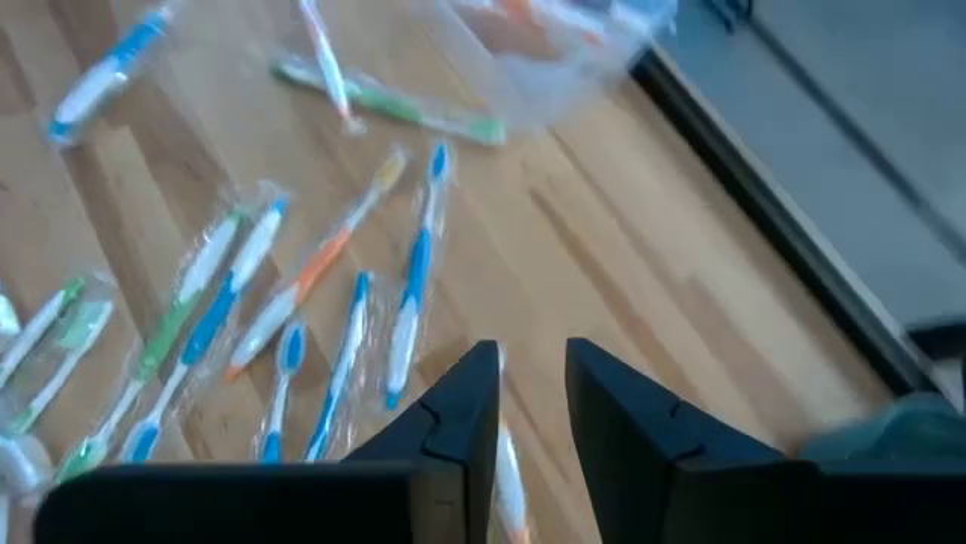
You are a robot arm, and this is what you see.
Input: how far should the hand go to the side and up or down to be in front of the green-bristled toothbrush at (387, 100)
Report lengths in centimetres. Tell me briefly.
Output: I'd say 9.0 centimetres to the left and 4.7 centimetres up.
Input: what's the forward distance to the green-bristled toothbrush at (387, 100) from the fingertips along the gripper's axis
Report lengths in centimetres. Tell me briefly.
Output: It's 28.9 centimetres.
Input: Measure the sideways offset of the pale-headed toothbrush at (279, 309) from the jaws. Report lengths in centimetres. Reply in plain English.
Output: 14.1 centimetres to the left to line up with the pale-headed toothbrush at (279, 309).
